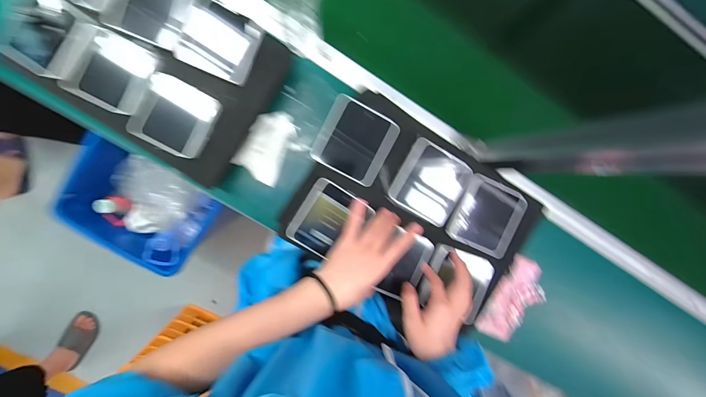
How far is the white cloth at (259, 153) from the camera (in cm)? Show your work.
Opposite edges: (289, 115), (252, 177)
Physical span ≈ 12.7 cm
Span in pixels = sqrt((289 - 252)^2 + (177 - 115)^2) = 72 px
Focal length ≈ 300 px
Depth = focal length * physical span / span in pixels = 300 * 12.7 / 72 = 52.9 cm
